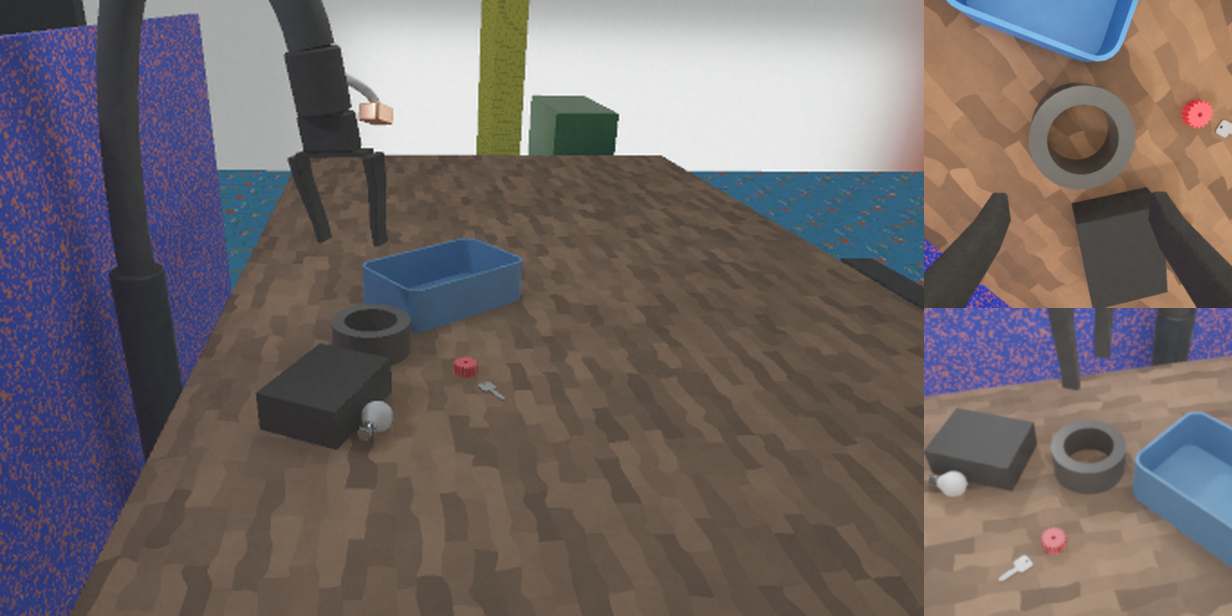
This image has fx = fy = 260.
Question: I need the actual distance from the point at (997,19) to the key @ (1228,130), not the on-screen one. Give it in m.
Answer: 0.30 metres

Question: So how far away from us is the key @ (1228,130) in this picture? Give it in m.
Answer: 0.34 metres

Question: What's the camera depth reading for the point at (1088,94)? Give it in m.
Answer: 0.26 metres

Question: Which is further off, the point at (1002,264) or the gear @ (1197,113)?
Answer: The point at (1002,264)

